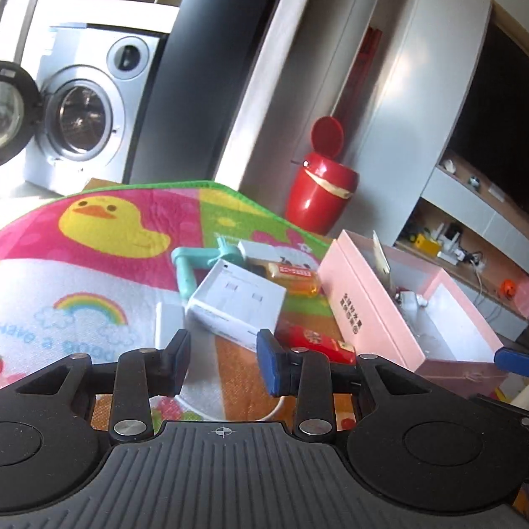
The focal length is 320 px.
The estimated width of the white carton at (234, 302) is 6.8 cm.
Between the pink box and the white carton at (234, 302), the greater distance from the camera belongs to the pink box.
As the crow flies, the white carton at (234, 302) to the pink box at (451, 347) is 32.0 cm.
